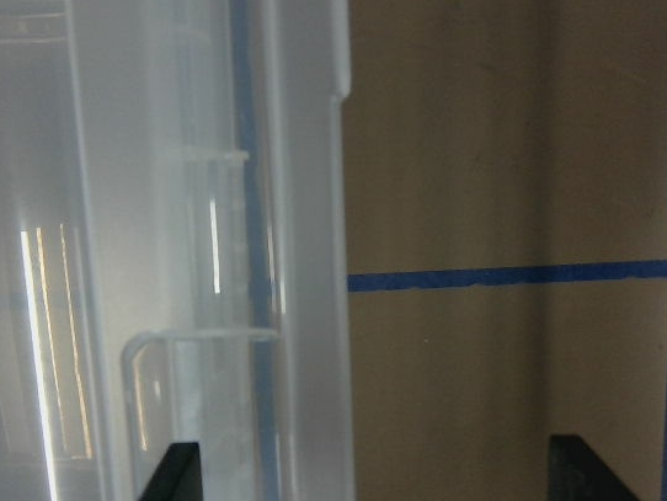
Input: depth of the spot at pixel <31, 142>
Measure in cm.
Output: About 29.5 centimeters.
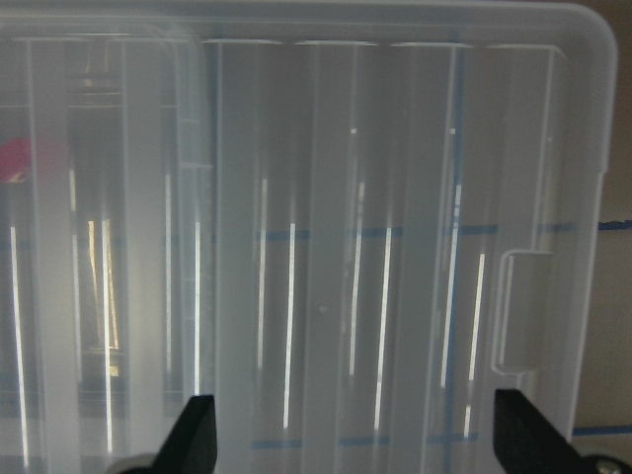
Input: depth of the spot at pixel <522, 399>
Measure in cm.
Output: About 13.2 centimeters.
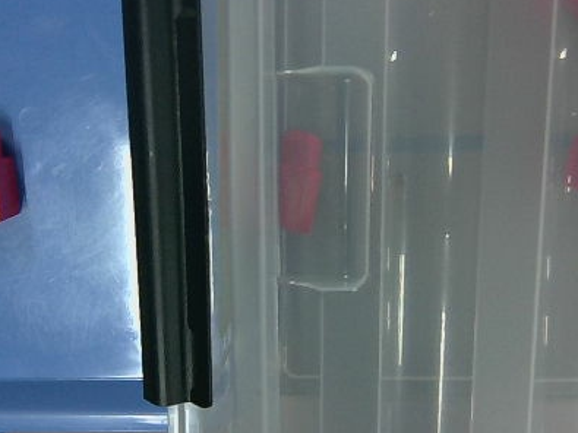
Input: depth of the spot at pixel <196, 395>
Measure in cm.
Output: About 25.7 centimeters.
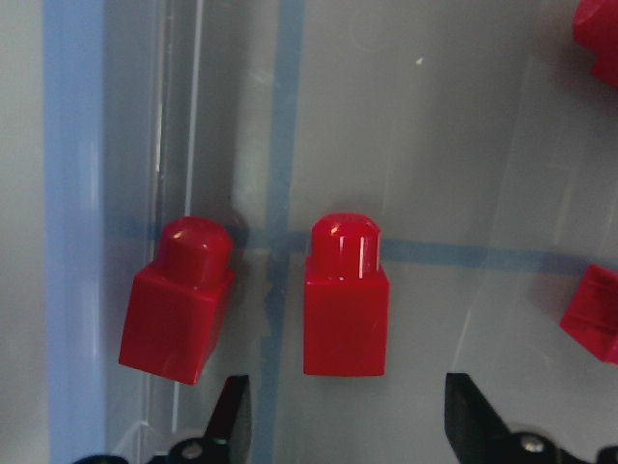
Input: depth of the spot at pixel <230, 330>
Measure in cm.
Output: About 20.2 centimeters.
